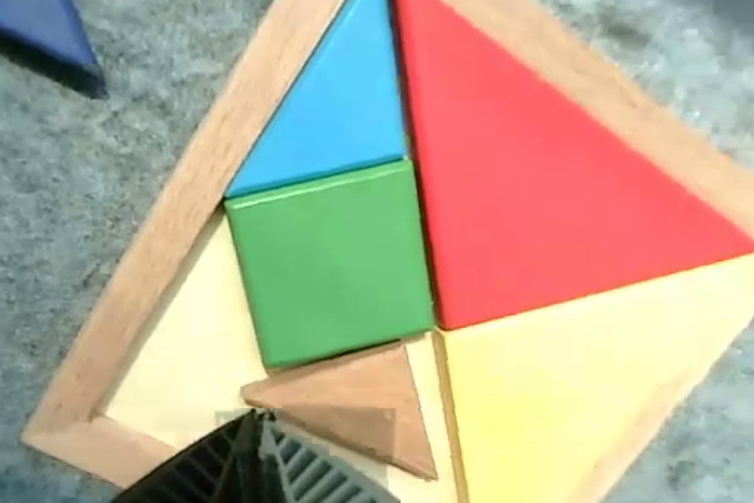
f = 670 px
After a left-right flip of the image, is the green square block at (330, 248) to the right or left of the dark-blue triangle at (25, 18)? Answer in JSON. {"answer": "left"}
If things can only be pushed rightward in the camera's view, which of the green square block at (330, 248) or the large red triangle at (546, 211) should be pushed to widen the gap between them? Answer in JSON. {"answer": "the large red triangle"}
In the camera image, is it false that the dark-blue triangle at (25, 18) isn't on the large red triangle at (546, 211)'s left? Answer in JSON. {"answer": "yes"}
